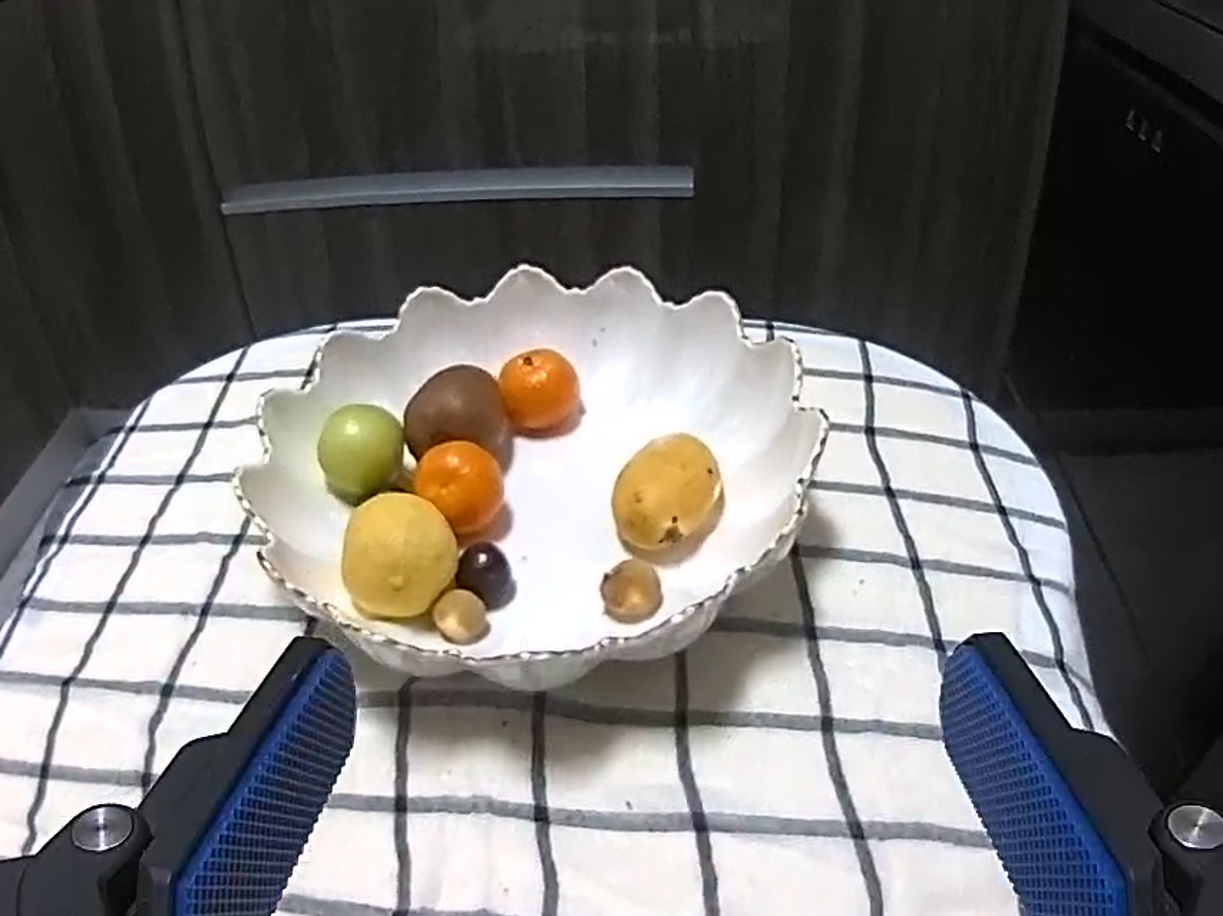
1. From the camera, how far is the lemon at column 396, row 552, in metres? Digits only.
0.368
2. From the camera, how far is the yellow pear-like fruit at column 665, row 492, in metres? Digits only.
0.416
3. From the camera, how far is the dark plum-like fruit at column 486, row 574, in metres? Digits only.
0.395
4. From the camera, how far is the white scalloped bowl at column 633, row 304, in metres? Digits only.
0.524
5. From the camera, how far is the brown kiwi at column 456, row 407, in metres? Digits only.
0.453
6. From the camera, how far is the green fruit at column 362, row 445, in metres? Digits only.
0.437
